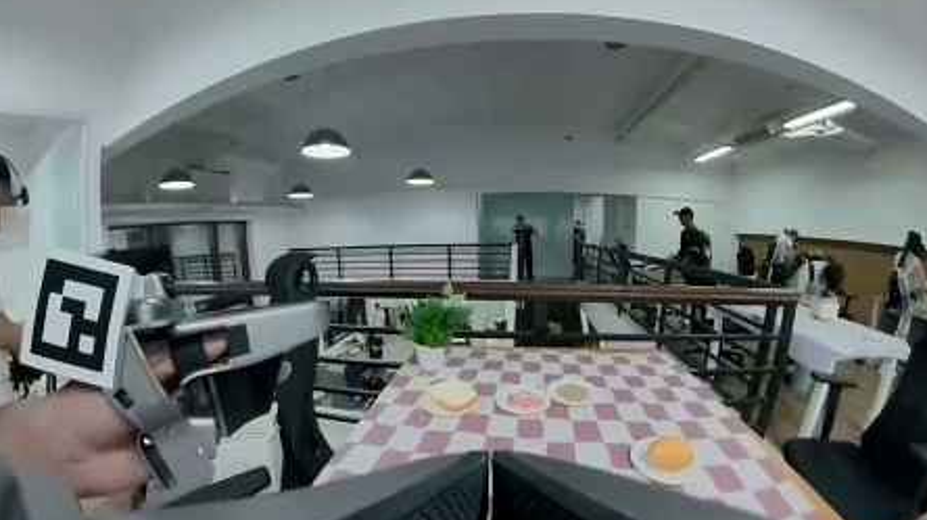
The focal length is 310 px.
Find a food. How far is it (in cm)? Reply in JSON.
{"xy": [673, 456], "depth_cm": 54.3}
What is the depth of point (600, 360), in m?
1.129
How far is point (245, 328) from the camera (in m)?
0.160
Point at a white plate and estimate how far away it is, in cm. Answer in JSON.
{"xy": [506, 393], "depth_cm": 88.6}
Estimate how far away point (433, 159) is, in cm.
561.8
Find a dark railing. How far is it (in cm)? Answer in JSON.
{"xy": [403, 260], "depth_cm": 656.1}
